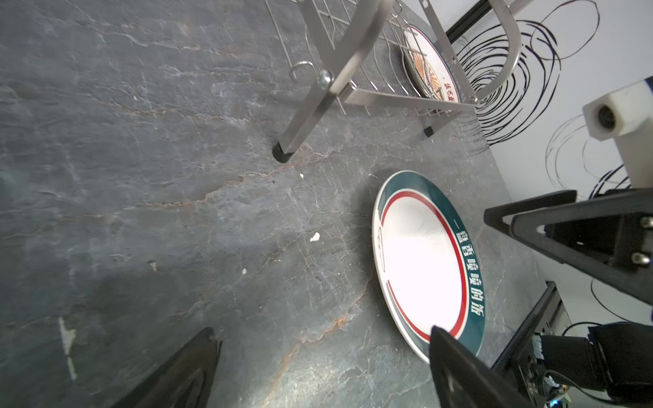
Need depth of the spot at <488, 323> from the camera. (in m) Roughly 0.331m from the viewpoint.
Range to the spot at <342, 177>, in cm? Around 24.2cm.
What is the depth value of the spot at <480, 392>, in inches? Roughly 2.5in from the viewpoint.
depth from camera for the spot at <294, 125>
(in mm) 170mm from the camera.
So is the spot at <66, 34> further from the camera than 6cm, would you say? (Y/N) Y
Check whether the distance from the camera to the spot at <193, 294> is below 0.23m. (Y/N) Y
